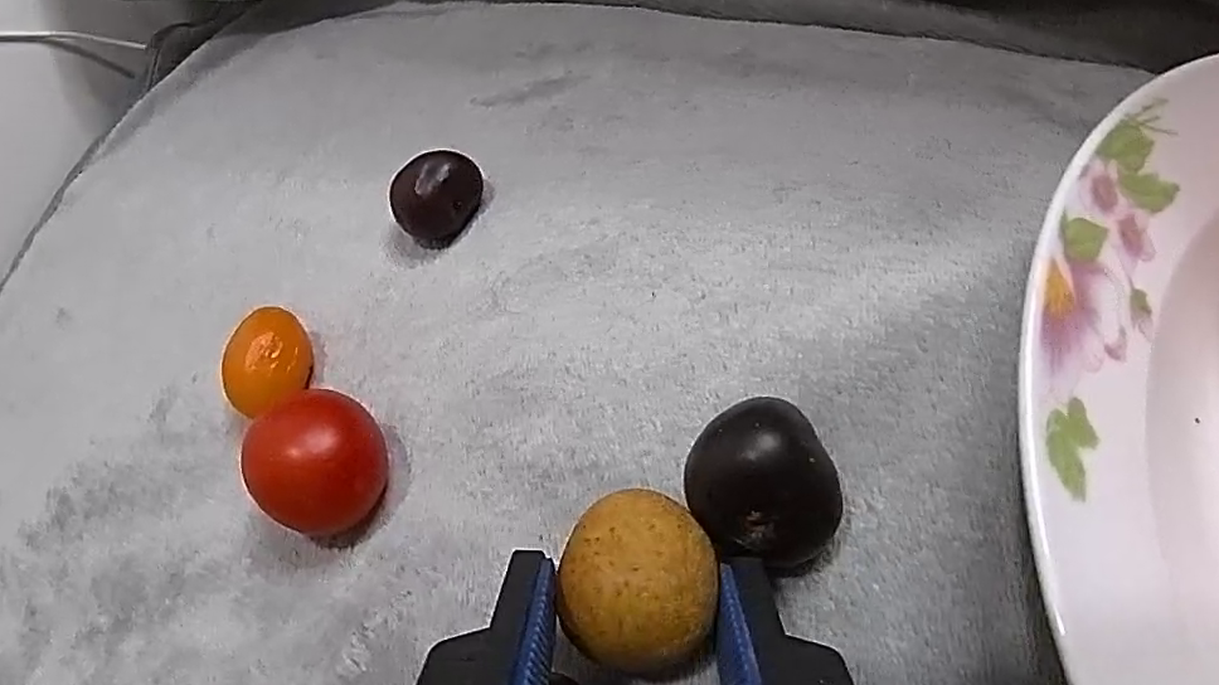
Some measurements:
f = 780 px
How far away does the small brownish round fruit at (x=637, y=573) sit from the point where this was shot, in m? 0.111 m
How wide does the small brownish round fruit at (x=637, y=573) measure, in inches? 1.0 in
